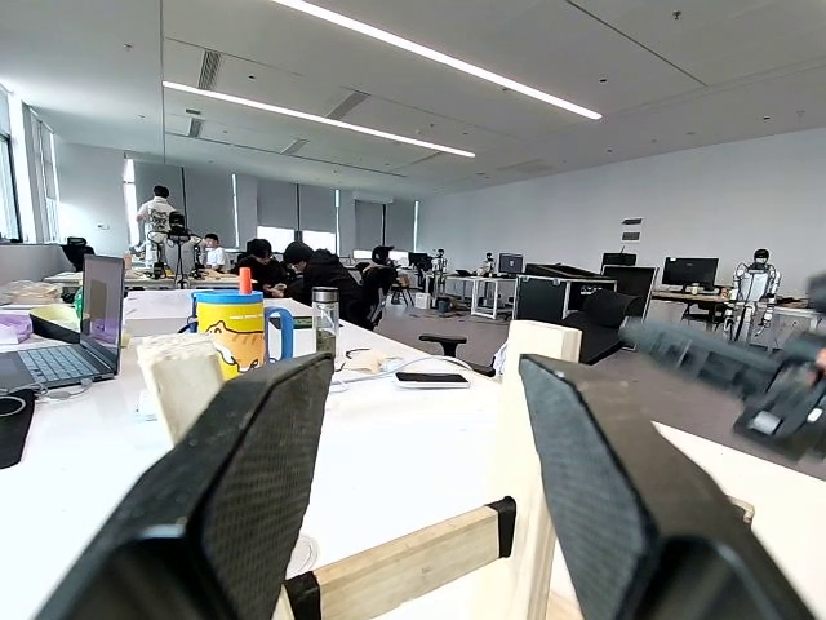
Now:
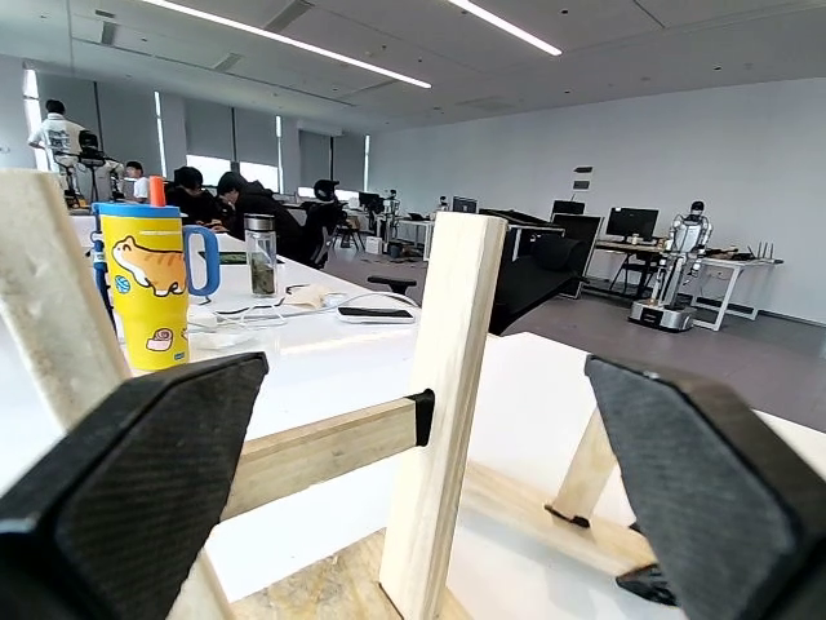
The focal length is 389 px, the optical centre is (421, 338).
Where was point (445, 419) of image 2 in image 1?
[529, 530]
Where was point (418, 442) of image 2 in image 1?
[502, 554]
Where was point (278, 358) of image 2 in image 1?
[340, 427]
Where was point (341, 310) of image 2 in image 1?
[398, 375]
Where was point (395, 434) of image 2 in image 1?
[479, 547]
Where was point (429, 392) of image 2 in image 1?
[509, 499]
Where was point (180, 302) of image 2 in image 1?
hidden
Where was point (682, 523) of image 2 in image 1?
on the gripper
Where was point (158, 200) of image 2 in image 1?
[245, 288]
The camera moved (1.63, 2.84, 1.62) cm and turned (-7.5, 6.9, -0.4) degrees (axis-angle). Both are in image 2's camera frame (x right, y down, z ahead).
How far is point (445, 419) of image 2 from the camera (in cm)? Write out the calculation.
Same point in image 1: (529, 530)
Lens distortion: small
Corrected for the turn = (529, 530) rotated by (7.5, -6.9, 0.4) degrees = (475, 467)
Parallax in y = 467 - 419 = 48 px
Pixels from centre = 467 - 338 = 129 px
Depth = (focal length * move down - pixels from centre * move ahead) / parallax = (389 * 2.84 - 129 * 1.62) / 48 = (1104.76 - 208.98) / 48 = 895.78 / 48 = 18.7 cm
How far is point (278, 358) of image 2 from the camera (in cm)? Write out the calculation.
Same point in image 1: (340, 427)
Lens distortion: small
Corrected for the turn = (340, 427) rotated by (7.5, -6.9, 0.4) degrees = (291, 376)
Parallax in y = 376 - 358 = 18 px
Pixels from centre = 376 - 338 = 38 px
Depth = (focal length * move down - pixels from centre * move ahead) / parallax = (389 * 2.84 - 38 * 1.62) / 18 = (1104.76 - 61.56) / 18 = 1043.2 / 18 = 58.0 cm
